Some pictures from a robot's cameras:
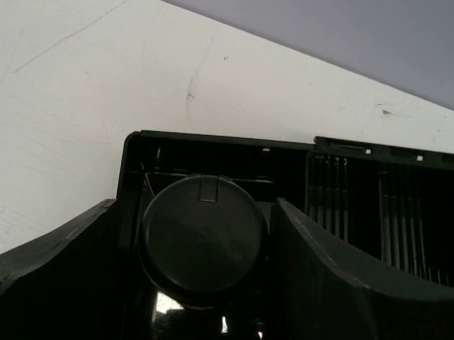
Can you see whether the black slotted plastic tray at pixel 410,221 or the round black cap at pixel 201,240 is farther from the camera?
the black slotted plastic tray

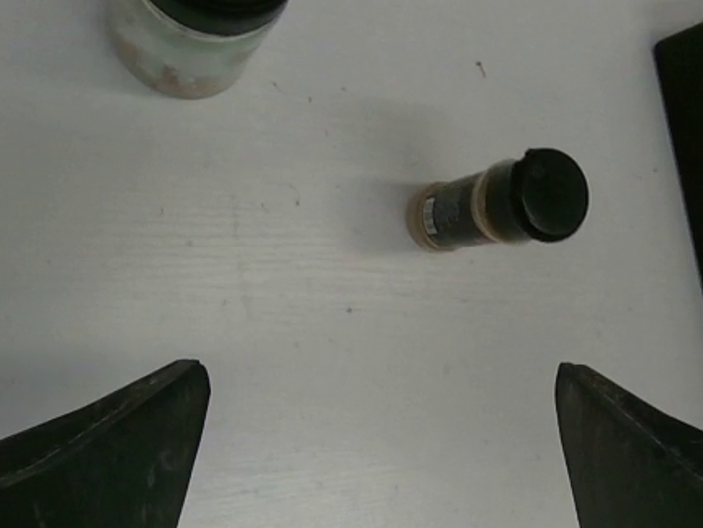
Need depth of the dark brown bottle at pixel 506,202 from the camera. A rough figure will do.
approximately 27 centimeters

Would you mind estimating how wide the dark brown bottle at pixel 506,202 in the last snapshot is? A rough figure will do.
approximately 3 centimeters

